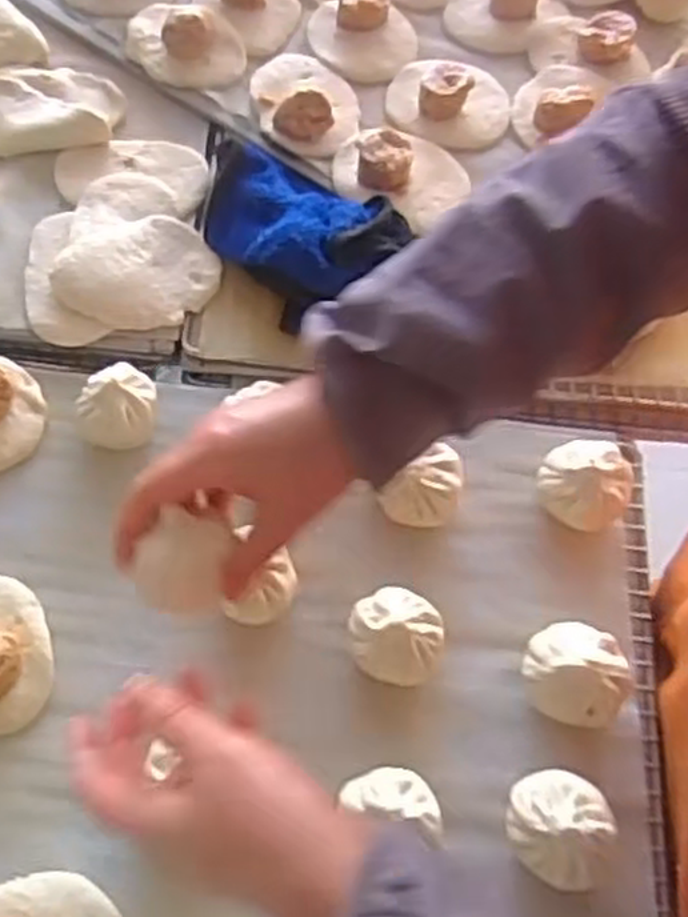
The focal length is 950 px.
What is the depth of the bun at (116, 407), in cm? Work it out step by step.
Edge pixels: (119, 361), (120, 453)
Real size ≈ 6.0 cm
Size in pixels = √((120 − 119)² + (453 − 361)²) = 92 px
Distance = focal length × real size / size in pixels = 950 × 6.0 / 92 = 62.0 cm
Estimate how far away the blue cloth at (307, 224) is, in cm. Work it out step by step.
Edge pixels: (214, 158), (410, 242)
Real size ≈ 14.9 cm
Size in pixels = √((410 − 214)² + (242 − 158)²) = 213 px
Distance = focal length × real size / size in pixels = 950 × 14.9 / 213 = 66.5 cm
